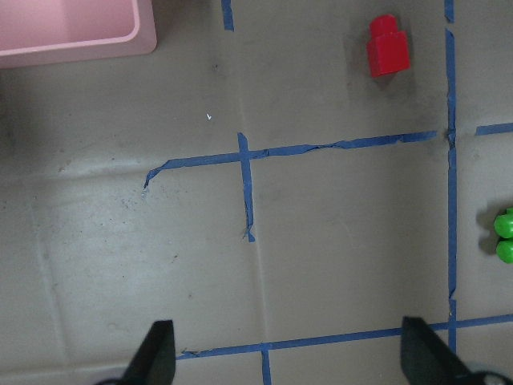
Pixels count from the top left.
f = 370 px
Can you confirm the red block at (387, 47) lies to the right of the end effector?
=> yes
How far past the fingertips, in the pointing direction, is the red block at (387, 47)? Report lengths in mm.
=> About 235mm, forward only.
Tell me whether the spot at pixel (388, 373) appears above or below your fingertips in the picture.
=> The spot at pixel (388, 373) appears below the fingertips in the picture.
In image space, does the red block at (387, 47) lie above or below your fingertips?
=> In the frame, the red block at (387, 47) is above the fingertips.
